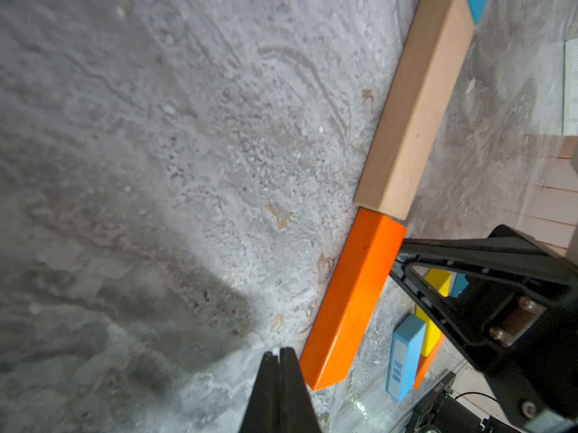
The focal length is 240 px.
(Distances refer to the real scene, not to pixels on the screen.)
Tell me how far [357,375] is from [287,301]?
0.125 meters

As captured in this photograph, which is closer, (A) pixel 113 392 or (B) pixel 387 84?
(A) pixel 113 392

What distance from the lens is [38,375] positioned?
0.183 feet

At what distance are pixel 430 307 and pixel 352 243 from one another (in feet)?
0.228

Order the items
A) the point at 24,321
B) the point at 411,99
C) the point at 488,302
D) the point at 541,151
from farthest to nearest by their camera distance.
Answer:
the point at 541,151 → the point at 488,302 → the point at 411,99 → the point at 24,321

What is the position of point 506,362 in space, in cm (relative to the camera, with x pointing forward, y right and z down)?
(12.5, 10.9, 6.9)

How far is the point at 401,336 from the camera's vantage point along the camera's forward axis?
0.205 metres

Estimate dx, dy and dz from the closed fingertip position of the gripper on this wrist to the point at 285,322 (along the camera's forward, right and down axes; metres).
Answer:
(0.019, 0.003, -0.006)

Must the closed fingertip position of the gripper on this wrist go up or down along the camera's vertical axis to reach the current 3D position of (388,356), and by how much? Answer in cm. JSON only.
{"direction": "down", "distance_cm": 6.6}

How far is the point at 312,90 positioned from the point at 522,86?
272 millimetres

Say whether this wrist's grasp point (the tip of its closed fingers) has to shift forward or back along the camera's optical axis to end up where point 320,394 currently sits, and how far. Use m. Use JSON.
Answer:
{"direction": "forward", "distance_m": 0.062}

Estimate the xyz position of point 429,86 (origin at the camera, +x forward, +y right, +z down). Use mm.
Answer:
(107, 60, -52)

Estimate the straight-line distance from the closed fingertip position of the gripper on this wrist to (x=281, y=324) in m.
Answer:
0.018

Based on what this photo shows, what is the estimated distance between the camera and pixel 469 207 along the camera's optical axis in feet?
0.811

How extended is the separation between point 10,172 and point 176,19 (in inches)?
1.80

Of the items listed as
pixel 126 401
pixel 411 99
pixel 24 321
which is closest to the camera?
pixel 24 321

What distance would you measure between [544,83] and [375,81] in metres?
0.324

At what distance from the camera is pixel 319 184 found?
0.334 feet

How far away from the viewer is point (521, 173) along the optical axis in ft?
1.179

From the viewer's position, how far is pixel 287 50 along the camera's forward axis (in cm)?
7.6

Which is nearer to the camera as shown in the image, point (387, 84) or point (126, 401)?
point (126, 401)

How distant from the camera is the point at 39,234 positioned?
50mm

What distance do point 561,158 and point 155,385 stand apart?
0.858m

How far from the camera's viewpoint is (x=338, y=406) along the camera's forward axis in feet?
0.595

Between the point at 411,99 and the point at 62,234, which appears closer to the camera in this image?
the point at 62,234

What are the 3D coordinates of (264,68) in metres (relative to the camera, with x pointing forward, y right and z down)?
(0.073, -0.007, -0.041)

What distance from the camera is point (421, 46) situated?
10.7 centimetres
